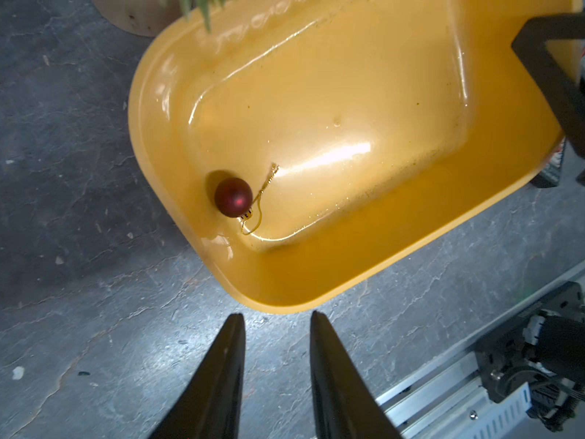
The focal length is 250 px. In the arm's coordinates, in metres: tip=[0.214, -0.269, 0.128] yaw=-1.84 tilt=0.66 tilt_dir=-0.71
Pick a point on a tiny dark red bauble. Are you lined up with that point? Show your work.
Tiny dark red bauble: at (233, 192)
Going straight down, the gripper lands at: (230, 295)
Error right in the image ~ -0.004 m
Error up in the image ~ 0.072 m
Image right, in the arm's axes = (cos(yaw), sin(yaw)) = (cos(-1.84), sin(-1.84)) = (-0.266, -0.964)
Image up, in the arm's axes = (-sin(yaw), cos(yaw)) = (0.964, -0.266)
Move = error right * image right + error up * image up = -0.004 * (-0.266, -0.964) + 0.072 * (0.964, -0.266) = (0.070, -0.015) m
Goal = tip + move = (0.214, -0.269) + (0.070, -0.015) = (0.284, -0.284) m
Length of the move = sqrt(0.070**2 + (-0.015)**2) = 0.072 m
Lined up (within 0.02 m)? 0.072 >= 0.02, so no
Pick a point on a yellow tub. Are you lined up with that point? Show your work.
Yellow tub: at (389, 101)
Going straight down, the gripper lands at: (230, 295)
Error right in the image ~ 0.118 m
Error up in the image ~ 0.146 m
Image right, in the arm's axes = (cos(yaw), sin(yaw)) = (cos(-1.84), sin(-1.84)) = (-0.266, -0.964)
Image up, in the arm's axes = (-sin(yaw), cos(yaw)) = (0.964, -0.266)
Move = error right * image right + error up * image up = 0.118 * (-0.266, -0.964) + 0.146 * (0.964, -0.266) = (0.109, -0.153) m
Goal = tip + move = (0.214, -0.269) + (0.109, -0.153) = (0.323, -0.422) m
Length of the move = sqrt(0.109**2 + (-0.153)**2) = 0.188 m
Lined up (within 0.02 m)? 0.188 >= 0.02, so no
